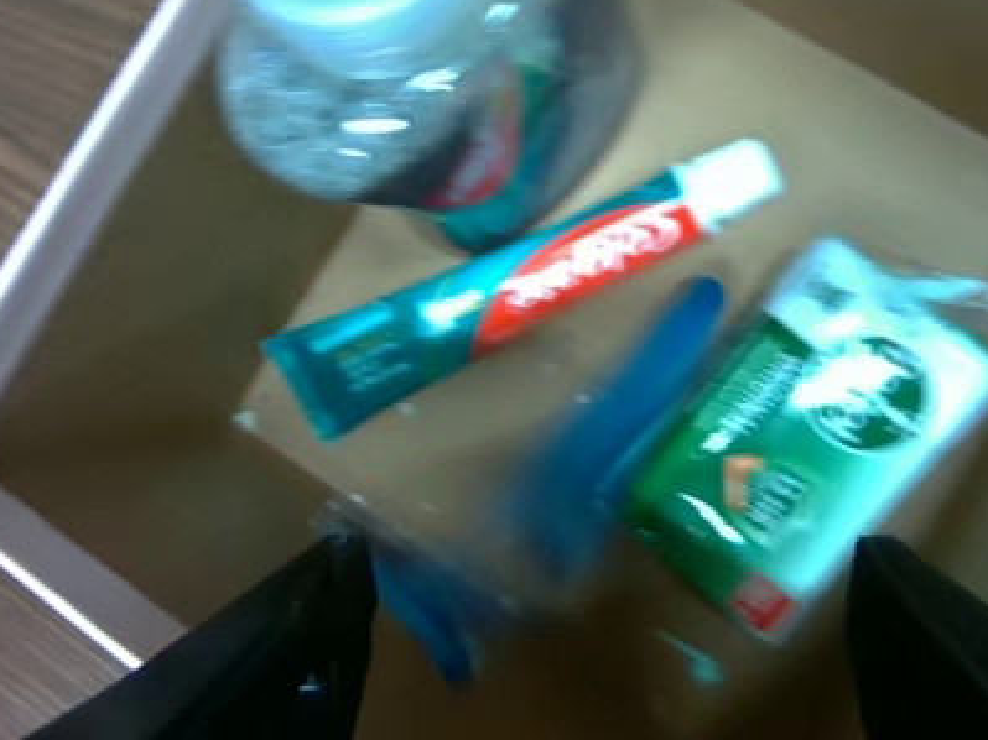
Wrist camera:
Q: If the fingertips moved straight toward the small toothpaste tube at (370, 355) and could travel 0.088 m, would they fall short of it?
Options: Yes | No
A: Yes
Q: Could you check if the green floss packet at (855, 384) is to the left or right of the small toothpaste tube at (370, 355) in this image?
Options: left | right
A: right
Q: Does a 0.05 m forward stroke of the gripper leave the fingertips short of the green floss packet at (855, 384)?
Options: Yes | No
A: Yes
